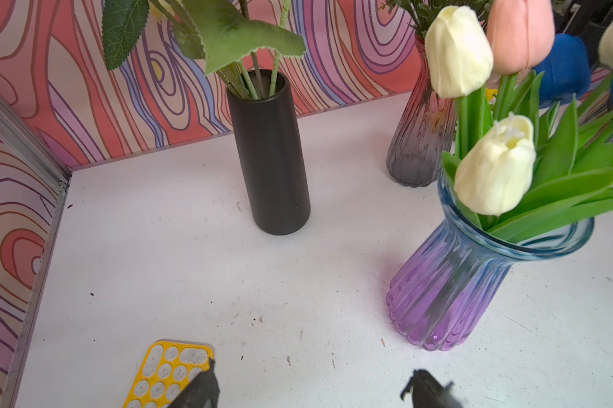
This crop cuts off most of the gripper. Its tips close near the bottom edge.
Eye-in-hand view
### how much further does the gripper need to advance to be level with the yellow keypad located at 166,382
6.2in

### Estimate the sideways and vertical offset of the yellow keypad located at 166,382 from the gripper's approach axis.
left by 6.8in, then down by 8.4in

